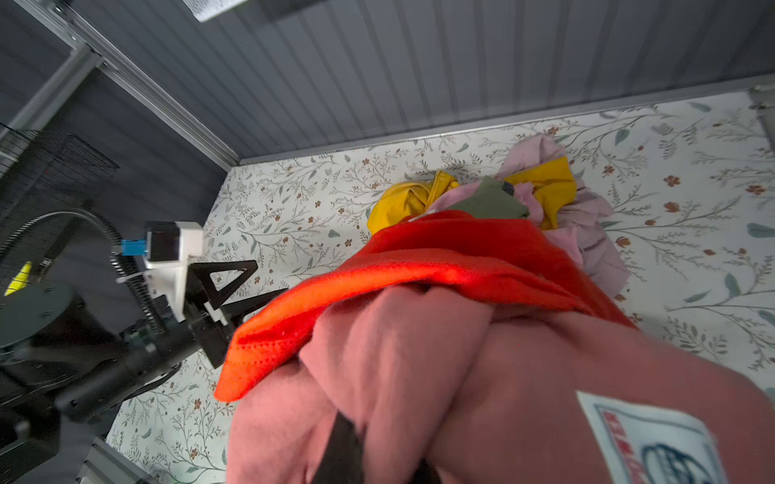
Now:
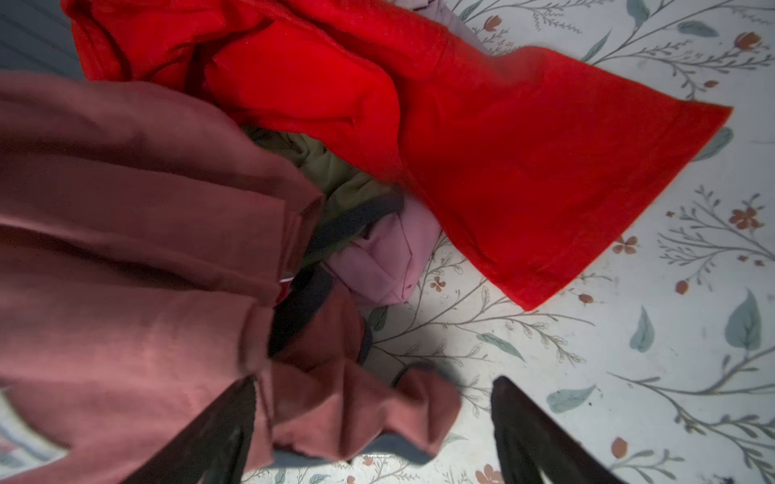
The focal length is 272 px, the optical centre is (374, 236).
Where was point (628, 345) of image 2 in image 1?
out of view
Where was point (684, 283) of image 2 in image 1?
out of view
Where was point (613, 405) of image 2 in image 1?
out of view
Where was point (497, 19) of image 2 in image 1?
[627, 241]
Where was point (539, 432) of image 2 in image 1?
on the gripper
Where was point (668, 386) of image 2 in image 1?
out of view
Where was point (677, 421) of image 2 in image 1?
out of view
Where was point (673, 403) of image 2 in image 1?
out of view
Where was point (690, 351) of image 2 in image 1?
out of view
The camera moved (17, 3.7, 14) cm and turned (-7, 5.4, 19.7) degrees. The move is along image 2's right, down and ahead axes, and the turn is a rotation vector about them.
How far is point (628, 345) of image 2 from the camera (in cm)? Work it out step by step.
Match in image 1: out of view, so can't triangulate
Estimated depth ≈ 17.3 cm
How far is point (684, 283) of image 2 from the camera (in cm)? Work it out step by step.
Match in image 1: out of view, so can't triangulate
Estimated depth ≈ 16.7 cm
